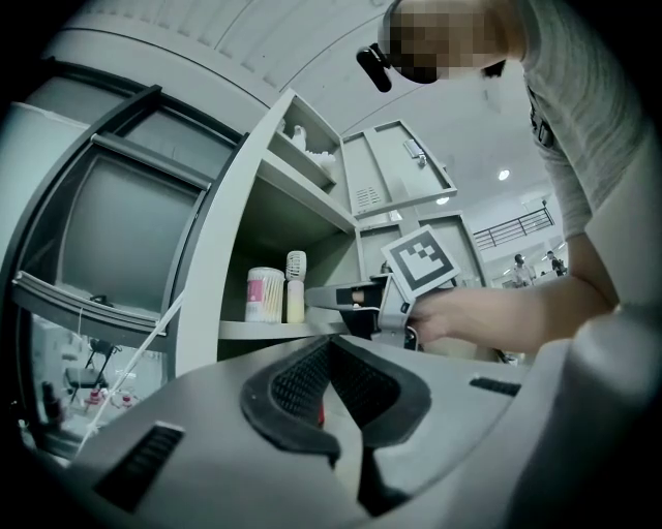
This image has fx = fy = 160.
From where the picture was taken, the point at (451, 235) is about 0.288 m away.
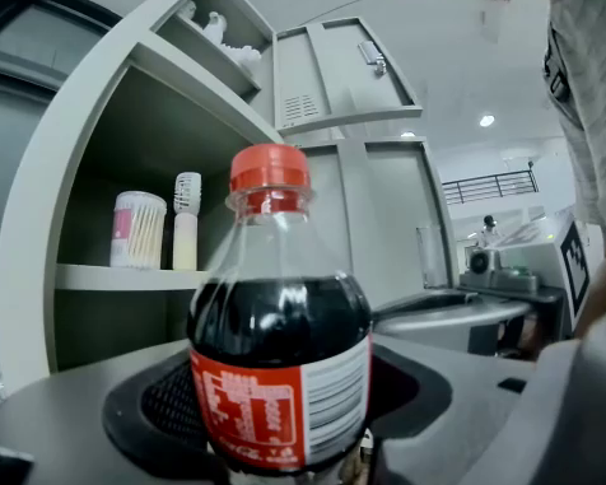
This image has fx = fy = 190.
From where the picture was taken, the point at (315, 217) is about 0.287 m away.
